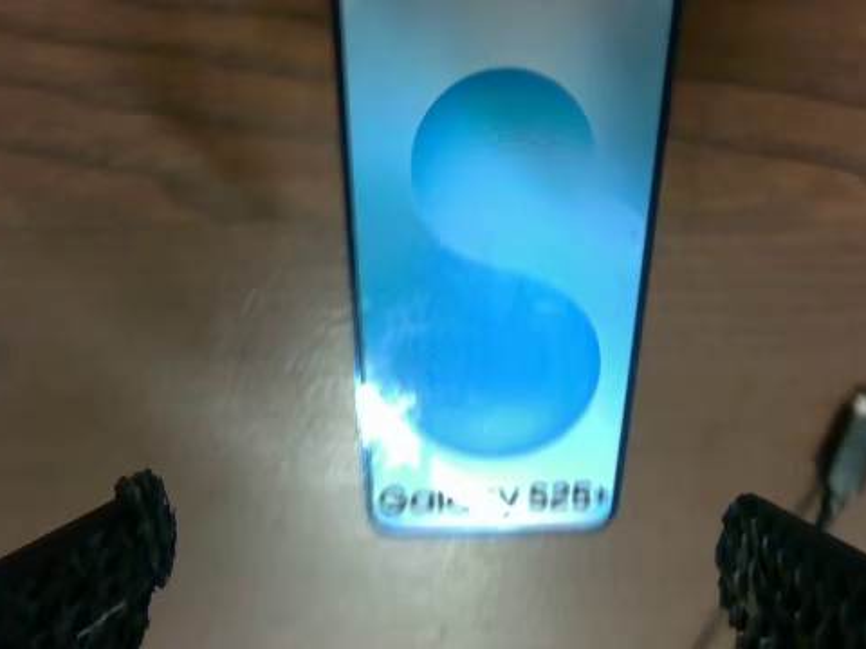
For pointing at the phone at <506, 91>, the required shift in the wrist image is up.
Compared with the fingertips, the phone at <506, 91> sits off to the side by 1.4 cm right.
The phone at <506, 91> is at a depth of 12.8 cm.
